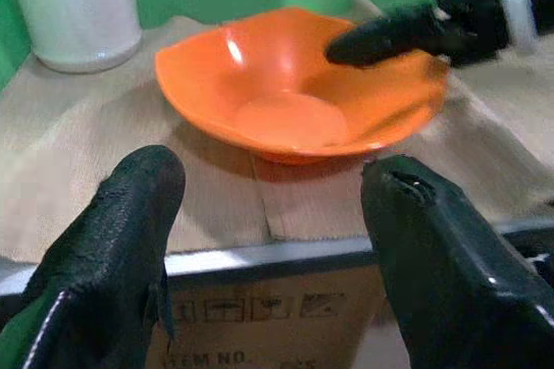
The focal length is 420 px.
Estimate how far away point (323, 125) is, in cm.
32.7
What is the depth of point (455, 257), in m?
0.063
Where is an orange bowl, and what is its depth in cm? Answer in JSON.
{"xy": [254, 82], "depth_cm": 36.1}
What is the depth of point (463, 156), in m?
0.300
